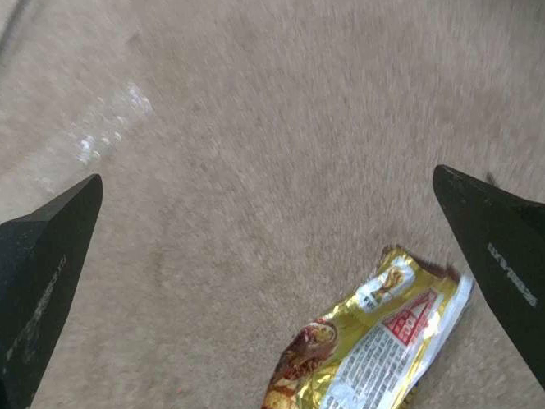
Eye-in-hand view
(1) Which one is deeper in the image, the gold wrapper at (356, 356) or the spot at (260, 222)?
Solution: The spot at (260, 222) sits farther back.
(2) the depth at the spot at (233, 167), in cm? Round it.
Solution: 33cm.
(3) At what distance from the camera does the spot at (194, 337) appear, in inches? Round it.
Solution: Approximately 11in.
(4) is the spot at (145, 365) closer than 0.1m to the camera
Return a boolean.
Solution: False
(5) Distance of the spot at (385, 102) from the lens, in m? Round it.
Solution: Looks like 0.33m.
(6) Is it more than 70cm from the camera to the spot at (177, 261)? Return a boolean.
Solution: False
